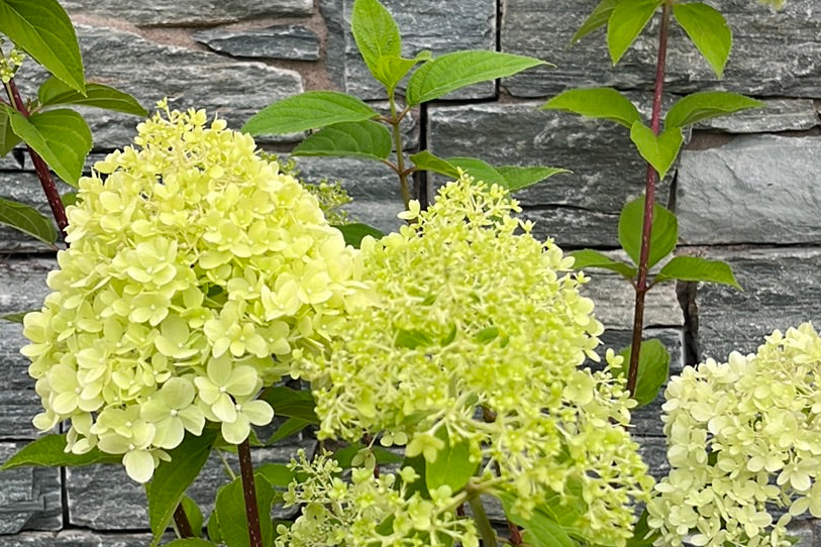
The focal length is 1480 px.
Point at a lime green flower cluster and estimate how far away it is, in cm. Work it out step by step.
Position in the image: (183, 293)
Endpoints: (78, 449), (272, 165)
Size in pixels = sqrt((272 - 78)^2 + (449 - 165)^2) = 344 px
Actual size ≈ 15.1 cm
Distance from the camera = focal length * actual size / size in pixels = 1480 * 15.1 / 344 = 65.0 cm
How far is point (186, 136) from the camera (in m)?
0.68
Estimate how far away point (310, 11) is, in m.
1.08
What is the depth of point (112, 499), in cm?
113.1
